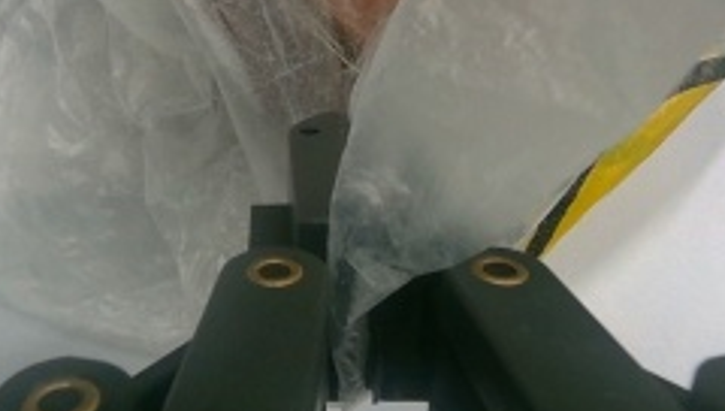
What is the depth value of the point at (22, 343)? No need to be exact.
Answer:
119 millimeters
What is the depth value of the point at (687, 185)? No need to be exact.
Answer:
230 millimeters
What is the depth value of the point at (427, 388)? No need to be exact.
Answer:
87 millimeters
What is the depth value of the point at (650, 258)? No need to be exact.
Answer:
205 millimeters
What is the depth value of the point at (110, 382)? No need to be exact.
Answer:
60 millimeters
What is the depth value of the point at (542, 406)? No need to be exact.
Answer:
59 millimeters
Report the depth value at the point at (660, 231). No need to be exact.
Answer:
213 millimeters
